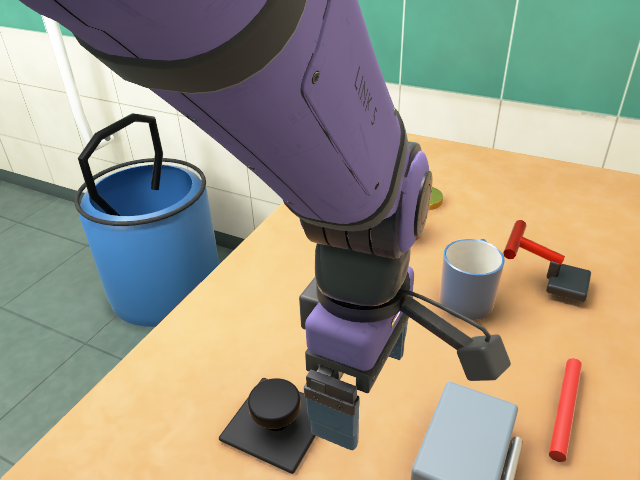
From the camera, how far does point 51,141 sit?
264.2cm

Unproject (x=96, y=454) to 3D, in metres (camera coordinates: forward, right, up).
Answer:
(0.699, -0.279, -0.268)

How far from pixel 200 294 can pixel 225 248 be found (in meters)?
1.550

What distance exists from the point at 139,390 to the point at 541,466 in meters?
0.531

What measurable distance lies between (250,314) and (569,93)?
109.2 cm

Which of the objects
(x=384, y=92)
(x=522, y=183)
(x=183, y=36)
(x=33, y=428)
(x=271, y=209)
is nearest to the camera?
(x=183, y=36)

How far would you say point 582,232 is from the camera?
1.050 metres

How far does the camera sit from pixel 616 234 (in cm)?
104.2

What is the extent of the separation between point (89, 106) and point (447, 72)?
1561mm

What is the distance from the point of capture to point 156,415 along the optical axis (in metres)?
0.744

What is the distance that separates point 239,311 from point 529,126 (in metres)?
1.081

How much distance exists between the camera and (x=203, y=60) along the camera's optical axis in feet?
0.440

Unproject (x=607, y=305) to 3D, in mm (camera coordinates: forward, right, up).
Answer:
(889, 456, -104)

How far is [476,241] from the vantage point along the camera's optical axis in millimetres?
879

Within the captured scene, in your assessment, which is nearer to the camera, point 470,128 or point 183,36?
point 183,36

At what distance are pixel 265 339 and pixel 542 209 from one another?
627 millimetres

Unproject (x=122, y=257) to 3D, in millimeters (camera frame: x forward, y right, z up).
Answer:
(1895, -668, -59)

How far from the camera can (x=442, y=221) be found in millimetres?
1093

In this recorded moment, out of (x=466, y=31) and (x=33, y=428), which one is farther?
(x=33, y=428)

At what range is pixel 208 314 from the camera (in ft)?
2.950

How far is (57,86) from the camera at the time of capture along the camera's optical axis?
2409 millimetres

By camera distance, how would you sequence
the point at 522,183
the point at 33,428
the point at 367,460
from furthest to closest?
1. the point at 33,428
2. the point at 522,183
3. the point at 367,460

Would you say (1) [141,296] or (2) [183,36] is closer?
(2) [183,36]
